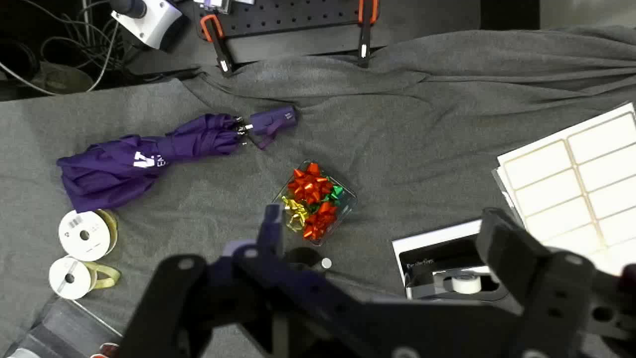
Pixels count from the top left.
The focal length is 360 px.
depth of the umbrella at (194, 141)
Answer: Estimated at 57.7 cm.
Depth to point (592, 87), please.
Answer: 58.9 cm or so.
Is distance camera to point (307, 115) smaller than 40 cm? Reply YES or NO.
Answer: NO
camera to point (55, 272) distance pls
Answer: 70.3 cm or so.
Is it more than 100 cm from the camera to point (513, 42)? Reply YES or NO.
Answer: NO
